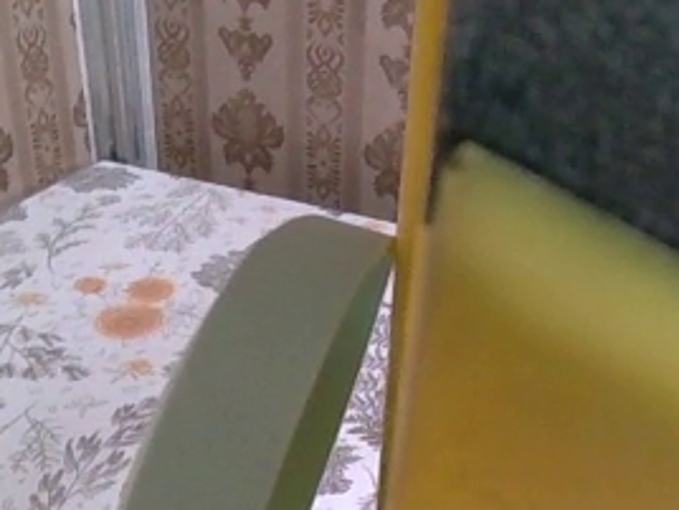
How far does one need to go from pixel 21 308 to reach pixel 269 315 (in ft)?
1.959

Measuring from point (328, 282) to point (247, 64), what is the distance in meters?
0.795

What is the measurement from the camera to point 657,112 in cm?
3.7

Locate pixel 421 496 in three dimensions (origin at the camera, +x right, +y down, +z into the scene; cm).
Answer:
(0.4, 1.2, 4.9)

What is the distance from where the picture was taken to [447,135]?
0.042 meters

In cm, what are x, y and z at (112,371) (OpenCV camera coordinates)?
(-12.6, 6.6, 56.4)

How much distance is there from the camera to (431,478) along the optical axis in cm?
4.8

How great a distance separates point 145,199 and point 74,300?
0.545ft

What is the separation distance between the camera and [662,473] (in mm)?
39

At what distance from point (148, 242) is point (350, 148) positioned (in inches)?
7.76

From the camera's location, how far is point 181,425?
2.35 inches

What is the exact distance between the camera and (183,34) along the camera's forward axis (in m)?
0.858

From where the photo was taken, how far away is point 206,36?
2.784 ft

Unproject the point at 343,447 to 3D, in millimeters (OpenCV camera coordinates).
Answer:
(2, 99, 505)

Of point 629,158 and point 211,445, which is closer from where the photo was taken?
point 629,158

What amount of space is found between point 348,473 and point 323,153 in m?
0.404

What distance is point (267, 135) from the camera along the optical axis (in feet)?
2.819

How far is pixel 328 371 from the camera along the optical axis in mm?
61

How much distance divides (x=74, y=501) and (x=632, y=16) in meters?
0.464
